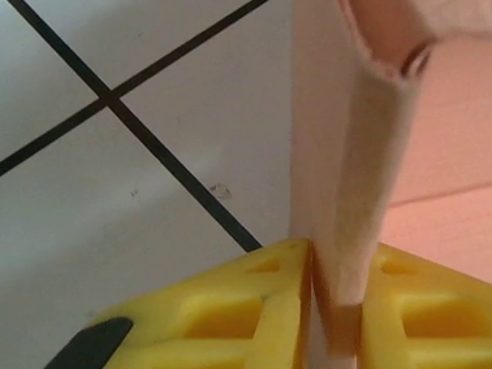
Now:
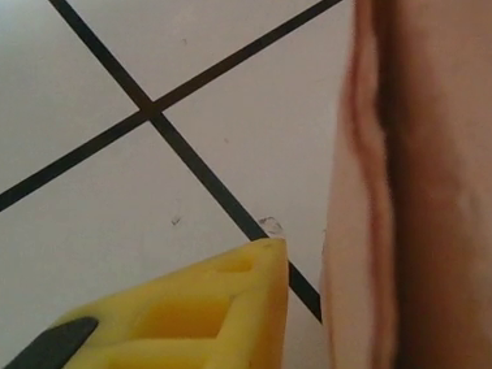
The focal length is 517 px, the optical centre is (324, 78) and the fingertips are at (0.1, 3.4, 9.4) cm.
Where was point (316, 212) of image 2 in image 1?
[261, 177]
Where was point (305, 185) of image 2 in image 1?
[251, 154]
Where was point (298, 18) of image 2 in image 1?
[246, 7]
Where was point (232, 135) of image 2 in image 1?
[184, 115]
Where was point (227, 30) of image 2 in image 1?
[179, 22]
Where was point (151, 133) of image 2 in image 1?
[110, 117]
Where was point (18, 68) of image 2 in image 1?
out of view
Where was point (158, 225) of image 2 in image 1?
[118, 197]
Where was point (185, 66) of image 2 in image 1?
[141, 57]
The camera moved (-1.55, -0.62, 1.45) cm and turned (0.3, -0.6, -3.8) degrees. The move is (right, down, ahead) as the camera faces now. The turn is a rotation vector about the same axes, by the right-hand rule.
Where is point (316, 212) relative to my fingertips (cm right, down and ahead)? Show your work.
Same point in image 1: (261, 177)
Lens distortion: small
With the camera's turn undone = (261, 177) rotated by (-0.3, 0.6, 3.8) degrees = (260, 175)
Shift in x = 260 - 316 = -56 px
Pixels from centre = 260 - 324 = -64 px
Depth = (focal length * move right - pixels from centre * move ahead) / shift = (517 * (-1.55) - (-64) * 1.45) / (-56) = (-801.35 - (-92.8)) / (-56) = -708.55 / (-56) = 12.7 cm
Right of the camera = (x - centre x) * depth / focal length = (316 - 324) * 12.7 / 517 = -0.2 cm
Down from the camera = (y - centre y) * depth / focal length = (212 - 78) * 12.7 / 517 = 3.3 cm
Offset = (right, down, depth) - fingertips = (-0.2, 3.3, 12.7) - (0.1, 3.4, 9.4) = (-0.3, -0.1, 3.3) cm
Between the fingers? no
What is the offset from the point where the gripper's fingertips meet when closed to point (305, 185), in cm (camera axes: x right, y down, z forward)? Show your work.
Same point in image 1: (251, 154)
Lens distortion: small
With the camera's turn undone = (251, 154) rotated by (-0.3, 0.6, 3.8) degrees = (251, 152)
Shift in x = 251 - 305 = -54 px
Pixels from centre = 251 - 324 = -73 px
Depth = (focal length * move right - pixels from centre * move ahead) / shift = (517 * (-1.55) - (-73) * 1.45) / (-54) = (-801.35 - (-105.85)) / (-54) = -695.5 / (-54) = 12.9 cm
Right of the camera = (x - centre x) * depth / focal length = (305 - 324) * 12.9 / 517 = -0.5 cm
Down from the camera = (y - centre y) * depth / focal length = (185 - 78) * 12.9 / 517 = 2.7 cm
Offset = (right, down, depth) - fingertips = (-0.5, 2.7, 12.9) - (0.1, 3.4, 9.4) = (-0.6, -0.7, 3.5) cm
Between the fingers? no
